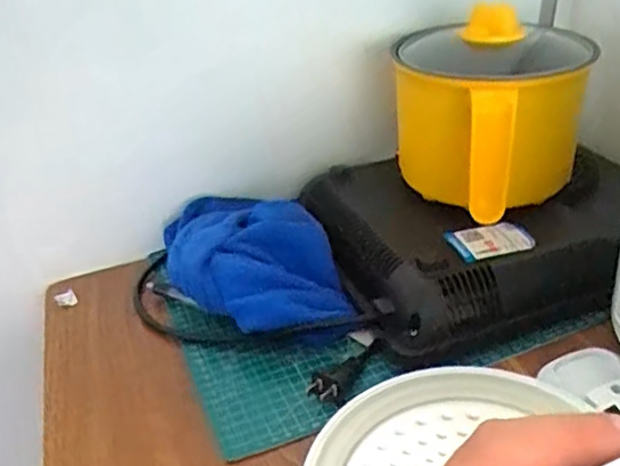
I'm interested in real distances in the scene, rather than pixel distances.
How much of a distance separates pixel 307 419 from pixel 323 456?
0.047 m

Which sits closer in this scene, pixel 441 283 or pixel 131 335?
pixel 441 283

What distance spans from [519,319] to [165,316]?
304mm

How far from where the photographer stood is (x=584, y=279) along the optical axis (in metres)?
0.538

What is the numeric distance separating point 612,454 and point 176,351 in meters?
0.424

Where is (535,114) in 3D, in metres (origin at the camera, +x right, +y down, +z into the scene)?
(0.175, -0.092, 0.515)

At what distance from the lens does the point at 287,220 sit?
0.577 meters

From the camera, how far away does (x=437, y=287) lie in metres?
0.501

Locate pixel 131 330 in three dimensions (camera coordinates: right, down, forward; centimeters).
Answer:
(-15.5, 8.5, 58.4)

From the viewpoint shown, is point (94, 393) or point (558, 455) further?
point (94, 393)

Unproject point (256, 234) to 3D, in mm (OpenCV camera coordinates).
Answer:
(-46, 1, 575)

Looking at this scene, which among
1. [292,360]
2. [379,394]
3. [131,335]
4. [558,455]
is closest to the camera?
[558,455]

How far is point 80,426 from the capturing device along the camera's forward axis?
19.66 inches

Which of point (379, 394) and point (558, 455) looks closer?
point (558, 455)

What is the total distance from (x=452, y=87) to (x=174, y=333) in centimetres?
31.0

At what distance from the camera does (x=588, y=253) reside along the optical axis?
1.752ft

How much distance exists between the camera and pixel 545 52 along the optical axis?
641 millimetres

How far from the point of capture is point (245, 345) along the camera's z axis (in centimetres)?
53.6

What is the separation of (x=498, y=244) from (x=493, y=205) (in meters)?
0.034

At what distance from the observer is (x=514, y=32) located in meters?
0.571

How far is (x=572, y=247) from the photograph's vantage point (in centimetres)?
52.9

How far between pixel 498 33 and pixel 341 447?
1.187 feet

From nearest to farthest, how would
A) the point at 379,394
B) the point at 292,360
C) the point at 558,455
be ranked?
the point at 558,455
the point at 379,394
the point at 292,360
